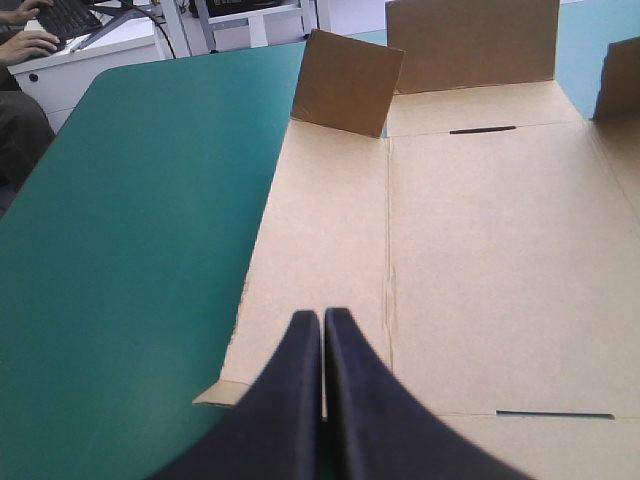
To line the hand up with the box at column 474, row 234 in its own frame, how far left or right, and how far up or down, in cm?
Move the gripper 12.2 cm right and 7.7 cm down.
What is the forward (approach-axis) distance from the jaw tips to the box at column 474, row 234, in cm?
24.9 cm ahead.
